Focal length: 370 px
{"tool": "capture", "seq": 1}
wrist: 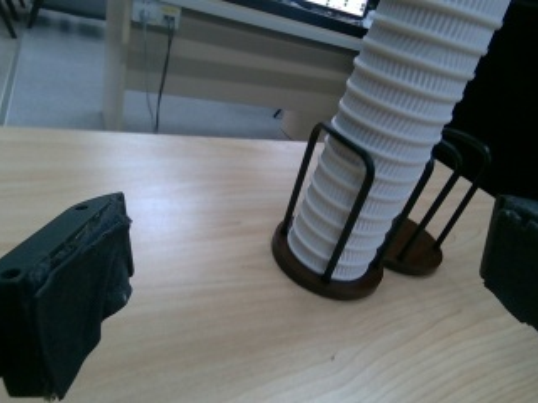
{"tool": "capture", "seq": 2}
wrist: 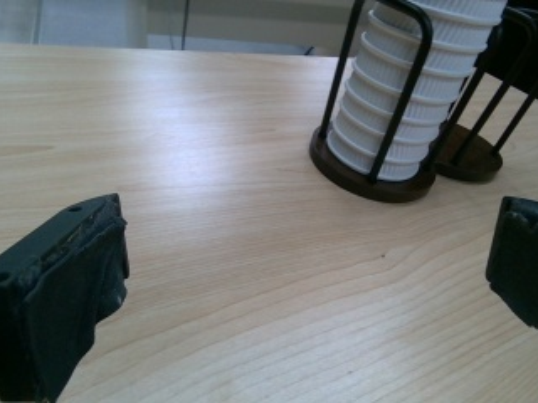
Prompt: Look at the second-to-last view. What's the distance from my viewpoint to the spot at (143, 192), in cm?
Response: 35.7cm

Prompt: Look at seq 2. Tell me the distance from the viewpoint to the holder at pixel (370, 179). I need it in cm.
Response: 27.1cm

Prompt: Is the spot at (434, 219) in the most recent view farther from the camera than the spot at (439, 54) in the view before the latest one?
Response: Yes

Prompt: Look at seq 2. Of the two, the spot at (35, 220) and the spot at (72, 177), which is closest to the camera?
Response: The spot at (35, 220)

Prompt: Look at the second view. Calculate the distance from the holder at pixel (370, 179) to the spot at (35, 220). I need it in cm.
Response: 21.8cm

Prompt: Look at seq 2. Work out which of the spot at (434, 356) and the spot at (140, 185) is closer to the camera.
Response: The spot at (434, 356)

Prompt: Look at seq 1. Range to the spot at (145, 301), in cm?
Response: 25.2cm

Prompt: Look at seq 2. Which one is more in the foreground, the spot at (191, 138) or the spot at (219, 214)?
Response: The spot at (219, 214)

